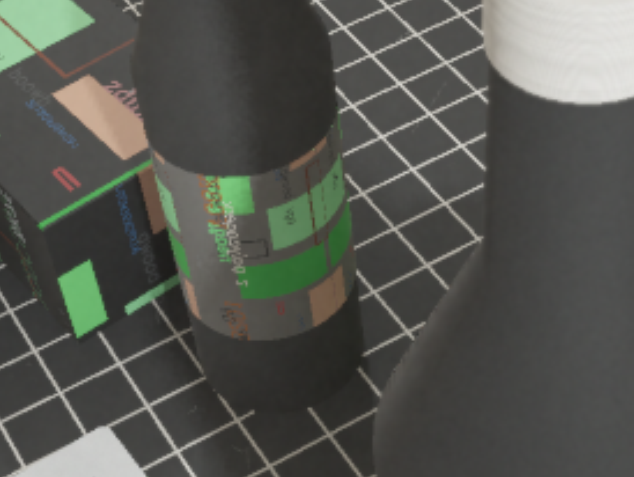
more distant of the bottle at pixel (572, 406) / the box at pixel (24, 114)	box
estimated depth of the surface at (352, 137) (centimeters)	63.4
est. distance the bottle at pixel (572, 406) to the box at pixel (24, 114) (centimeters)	35.5
